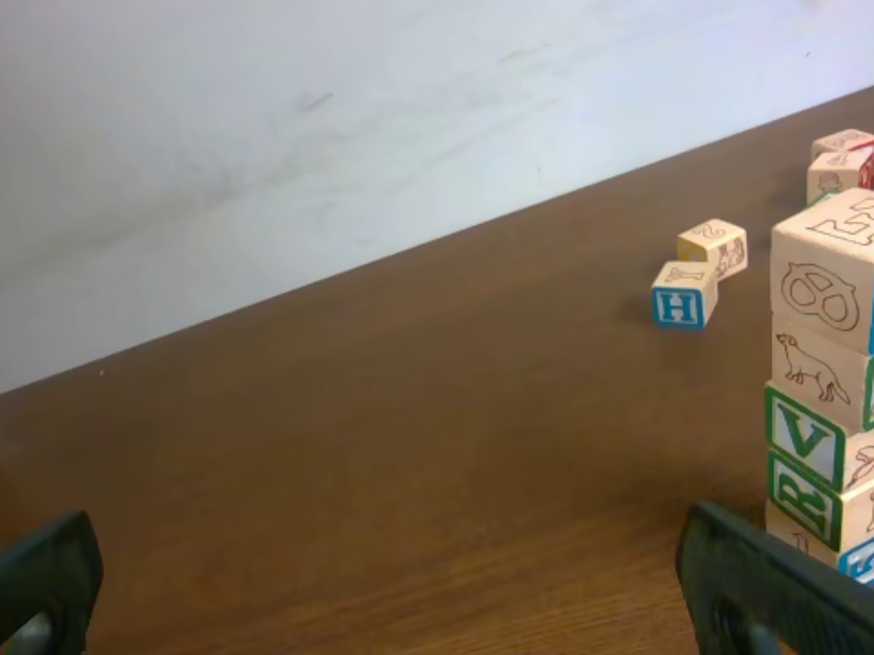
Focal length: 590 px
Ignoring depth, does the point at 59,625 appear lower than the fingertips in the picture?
Yes
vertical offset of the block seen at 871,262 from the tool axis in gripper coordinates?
0.024 meters up
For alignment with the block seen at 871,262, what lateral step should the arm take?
0.117 meters right
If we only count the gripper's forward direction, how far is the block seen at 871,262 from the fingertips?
Approximately 0.064 meters
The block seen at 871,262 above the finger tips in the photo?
Yes
